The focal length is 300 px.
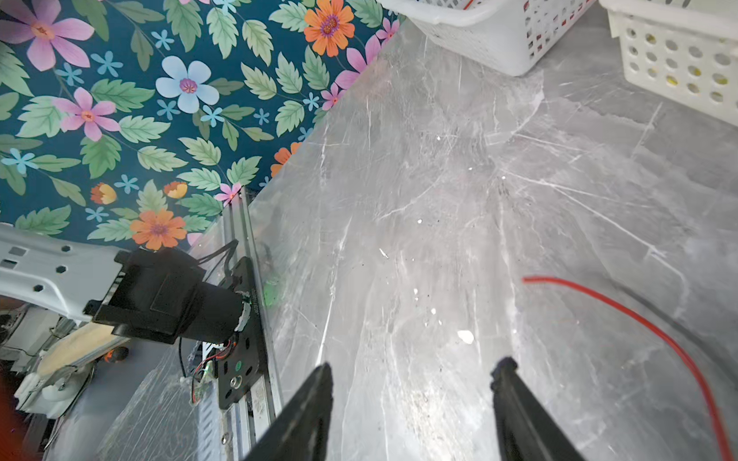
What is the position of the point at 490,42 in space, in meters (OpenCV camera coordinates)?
(0.114, -0.164, 0.256)

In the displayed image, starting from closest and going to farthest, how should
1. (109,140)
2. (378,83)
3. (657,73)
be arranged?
(657,73)
(378,83)
(109,140)

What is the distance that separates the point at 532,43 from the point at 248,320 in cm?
44.4

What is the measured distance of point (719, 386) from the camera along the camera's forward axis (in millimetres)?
134

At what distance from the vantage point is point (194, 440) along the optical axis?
39.1cm

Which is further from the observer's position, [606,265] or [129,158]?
[129,158]

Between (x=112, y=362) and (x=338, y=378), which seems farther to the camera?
(x=112, y=362)

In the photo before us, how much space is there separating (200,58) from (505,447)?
653 mm

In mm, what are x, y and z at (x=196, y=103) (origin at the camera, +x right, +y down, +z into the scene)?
(-311, -218, 570)

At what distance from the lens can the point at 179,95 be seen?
1.821 ft

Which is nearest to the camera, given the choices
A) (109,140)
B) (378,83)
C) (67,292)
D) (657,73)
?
(657,73)

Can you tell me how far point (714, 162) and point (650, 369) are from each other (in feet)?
0.44

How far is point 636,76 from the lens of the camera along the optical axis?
0.20 meters

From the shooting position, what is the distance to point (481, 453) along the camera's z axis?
19.4 centimetres

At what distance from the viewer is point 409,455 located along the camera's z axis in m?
0.22

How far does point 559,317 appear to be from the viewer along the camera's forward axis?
0.632 feet

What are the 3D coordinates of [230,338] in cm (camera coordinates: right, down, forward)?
(-17.5, 12.7, 41.6)

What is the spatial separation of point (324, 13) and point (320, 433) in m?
0.65

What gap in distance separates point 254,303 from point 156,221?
367 millimetres

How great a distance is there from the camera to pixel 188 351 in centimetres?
48.9

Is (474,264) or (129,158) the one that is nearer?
(474,264)

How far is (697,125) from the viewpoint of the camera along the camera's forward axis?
17.9 centimetres

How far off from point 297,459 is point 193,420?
41.8cm
